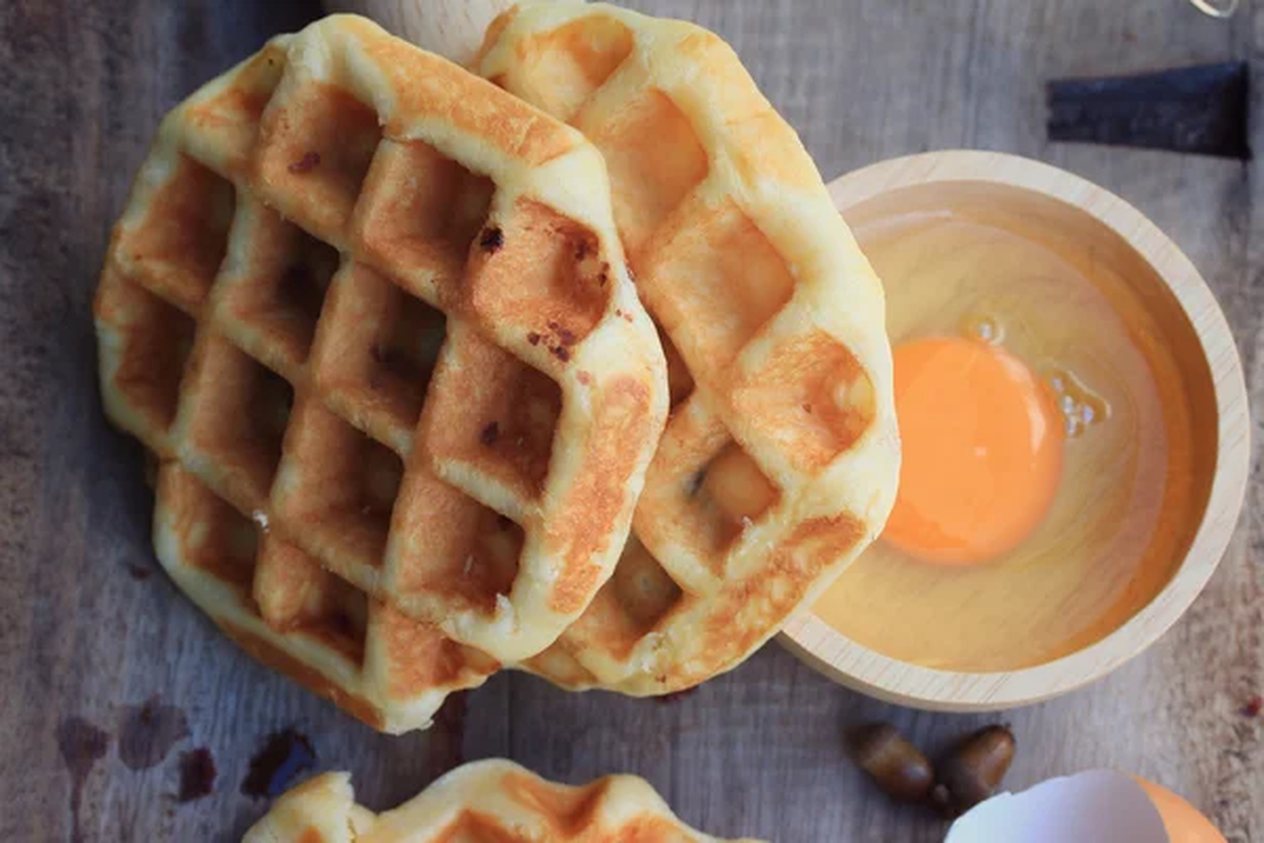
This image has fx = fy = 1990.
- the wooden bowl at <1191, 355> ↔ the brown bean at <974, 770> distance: 88 mm
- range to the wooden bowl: 365 mm
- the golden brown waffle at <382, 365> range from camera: 333 mm
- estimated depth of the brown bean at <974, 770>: 378 mm
